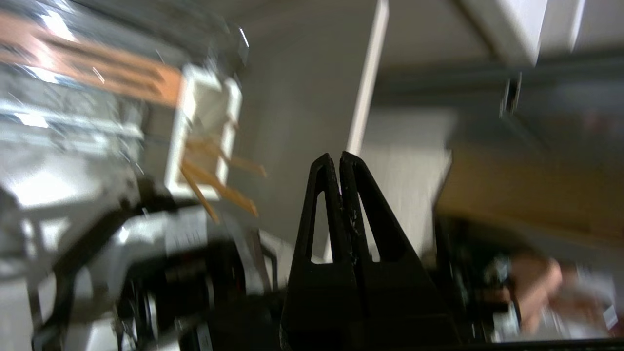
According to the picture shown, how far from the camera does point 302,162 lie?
1.370ft

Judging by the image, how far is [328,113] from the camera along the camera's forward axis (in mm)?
402

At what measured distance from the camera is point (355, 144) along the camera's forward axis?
0.370 m

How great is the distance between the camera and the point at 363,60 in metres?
0.377

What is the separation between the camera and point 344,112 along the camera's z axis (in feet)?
1.259

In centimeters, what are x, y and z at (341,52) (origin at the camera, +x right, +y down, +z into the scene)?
(4.0, -16.5, 40.5)

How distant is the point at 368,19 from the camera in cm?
38.6

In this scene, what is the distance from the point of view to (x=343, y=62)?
1.310ft

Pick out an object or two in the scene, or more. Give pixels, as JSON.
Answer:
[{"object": "holder", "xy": [204, 122]}]

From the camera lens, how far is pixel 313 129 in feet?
1.358
